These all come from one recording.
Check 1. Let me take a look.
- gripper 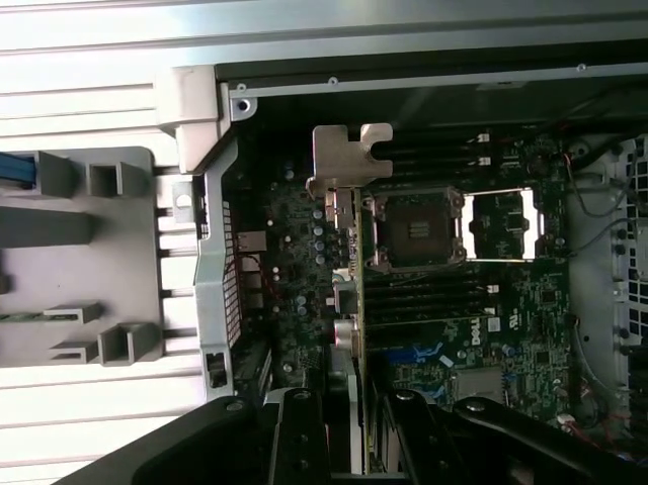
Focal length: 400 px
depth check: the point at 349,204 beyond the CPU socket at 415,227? No
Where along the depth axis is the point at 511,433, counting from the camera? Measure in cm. 9.0
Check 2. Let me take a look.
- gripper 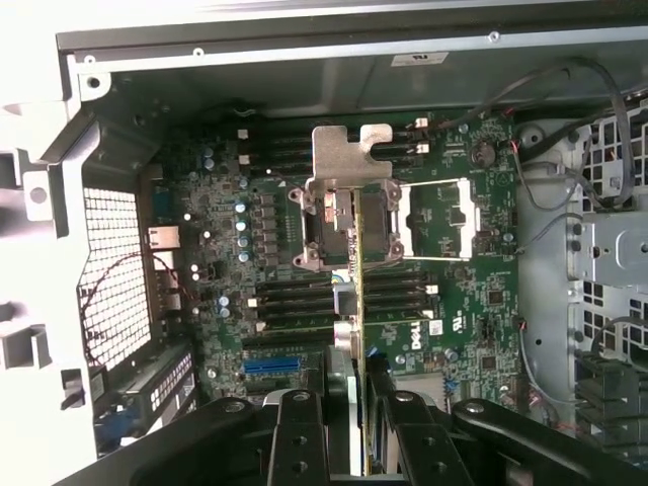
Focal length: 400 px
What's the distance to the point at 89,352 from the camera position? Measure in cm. 21.4
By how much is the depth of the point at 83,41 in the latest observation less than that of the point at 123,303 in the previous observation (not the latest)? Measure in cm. 20.3
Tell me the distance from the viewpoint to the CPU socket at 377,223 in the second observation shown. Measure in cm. 33.6
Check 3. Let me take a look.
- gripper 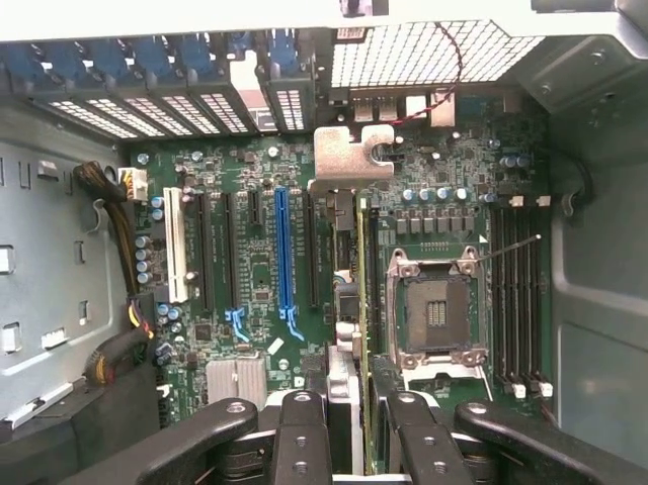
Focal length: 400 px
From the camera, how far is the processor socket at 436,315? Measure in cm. 30.8
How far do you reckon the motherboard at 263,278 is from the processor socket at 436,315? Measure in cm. 13.7
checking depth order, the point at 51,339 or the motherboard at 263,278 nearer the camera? point at 51,339
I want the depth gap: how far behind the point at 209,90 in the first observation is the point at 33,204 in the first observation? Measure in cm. 16.2
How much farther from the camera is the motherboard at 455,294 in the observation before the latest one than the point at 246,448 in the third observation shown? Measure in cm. 25.0
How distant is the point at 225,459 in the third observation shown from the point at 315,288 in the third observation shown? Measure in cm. 20.8
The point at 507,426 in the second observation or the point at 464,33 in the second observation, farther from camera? point at 464,33 in the second observation
